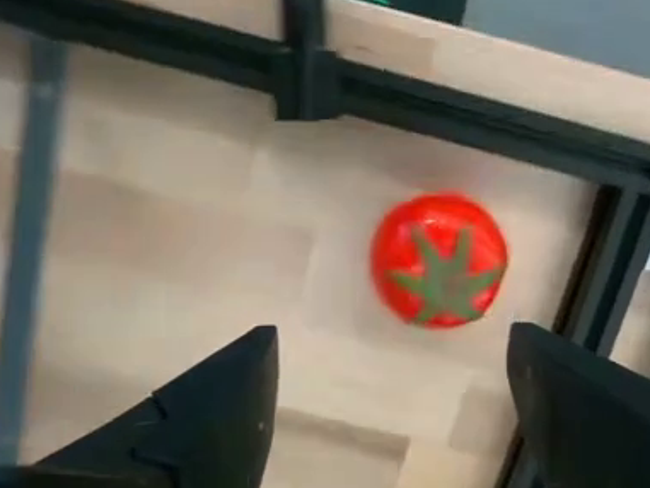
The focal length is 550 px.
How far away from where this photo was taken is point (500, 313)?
0.823ft

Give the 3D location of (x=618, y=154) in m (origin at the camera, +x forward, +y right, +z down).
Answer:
(0.215, 0.117, -0.036)

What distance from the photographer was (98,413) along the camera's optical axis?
0.269 meters

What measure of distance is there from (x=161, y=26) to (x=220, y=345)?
13.8 centimetres

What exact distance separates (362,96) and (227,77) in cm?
5.3

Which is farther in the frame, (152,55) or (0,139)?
(0,139)

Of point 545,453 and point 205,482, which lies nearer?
point 205,482

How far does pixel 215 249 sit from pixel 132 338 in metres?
0.059

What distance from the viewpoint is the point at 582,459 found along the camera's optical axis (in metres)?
0.076

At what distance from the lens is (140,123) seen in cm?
24.3

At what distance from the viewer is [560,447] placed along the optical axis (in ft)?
0.272

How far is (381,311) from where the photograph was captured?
0.253 metres

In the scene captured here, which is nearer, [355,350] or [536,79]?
[536,79]

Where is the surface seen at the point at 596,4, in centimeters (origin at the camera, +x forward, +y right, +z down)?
(23.9, 11.9, -10.5)

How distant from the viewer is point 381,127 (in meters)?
0.238

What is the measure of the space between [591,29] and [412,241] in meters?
0.131

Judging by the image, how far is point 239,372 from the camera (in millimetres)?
83

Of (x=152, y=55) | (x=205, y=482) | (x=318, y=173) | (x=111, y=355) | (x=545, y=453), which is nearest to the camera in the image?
(x=205, y=482)

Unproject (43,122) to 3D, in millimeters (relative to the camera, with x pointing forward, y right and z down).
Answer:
(245, -121, -52)

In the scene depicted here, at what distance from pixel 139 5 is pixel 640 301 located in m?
0.247

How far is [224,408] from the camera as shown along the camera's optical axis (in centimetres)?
7.4

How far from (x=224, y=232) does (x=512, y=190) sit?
0.422ft

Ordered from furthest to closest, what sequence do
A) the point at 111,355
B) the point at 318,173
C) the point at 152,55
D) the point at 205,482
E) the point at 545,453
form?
the point at 111,355
the point at 318,173
the point at 152,55
the point at 545,453
the point at 205,482
